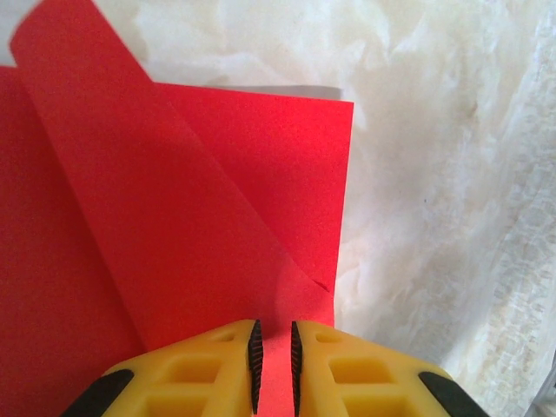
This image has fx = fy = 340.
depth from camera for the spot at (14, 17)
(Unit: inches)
Roughly 2.0 in from the viewpoint.
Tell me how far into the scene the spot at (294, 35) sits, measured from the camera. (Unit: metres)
That's 0.084 m.
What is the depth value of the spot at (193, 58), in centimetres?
Roughly 6.9 cm from the viewpoint.
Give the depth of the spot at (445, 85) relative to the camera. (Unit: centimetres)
Around 13.6 cm.
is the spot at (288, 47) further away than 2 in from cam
yes
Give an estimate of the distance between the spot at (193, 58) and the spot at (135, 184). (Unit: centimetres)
Straight line: 2.8 cm.
